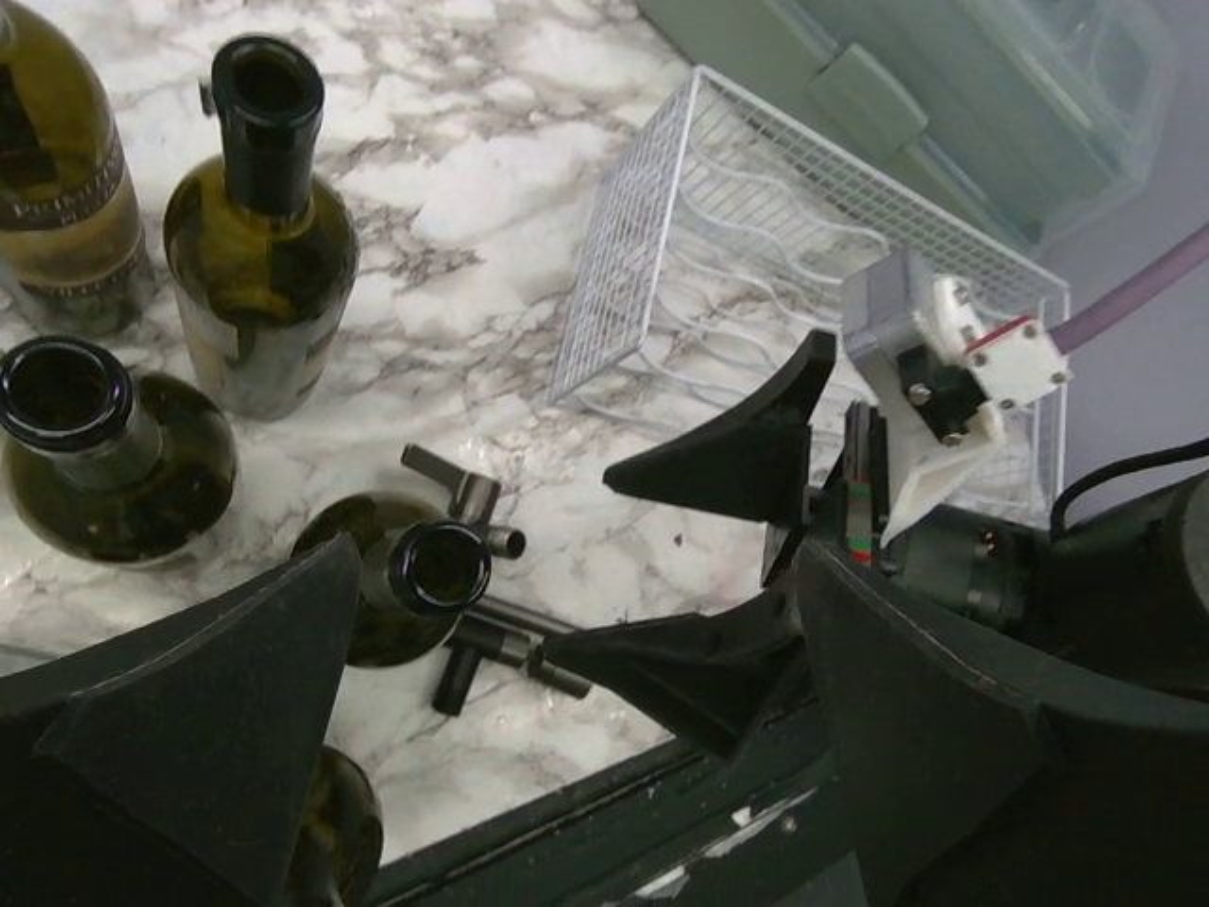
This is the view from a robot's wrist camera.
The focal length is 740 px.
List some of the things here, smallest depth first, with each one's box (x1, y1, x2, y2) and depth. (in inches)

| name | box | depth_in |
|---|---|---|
| green glass bottle | [293, 493, 491, 667] | 8.1 |
| green glass bottle | [0, 336, 236, 567] | 8.2 |
| green glass bottle | [285, 746, 383, 907] | 9.8 |
| green glass bottle | [164, 36, 359, 421] | 10.8 |
| green glass bottle | [0, 0, 155, 336] | 12.8 |
| clear plastic storage box | [640, 0, 1177, 251] | 22.5 |
| white wire basket | [548, 66, 1069, 523] | 25.8 |

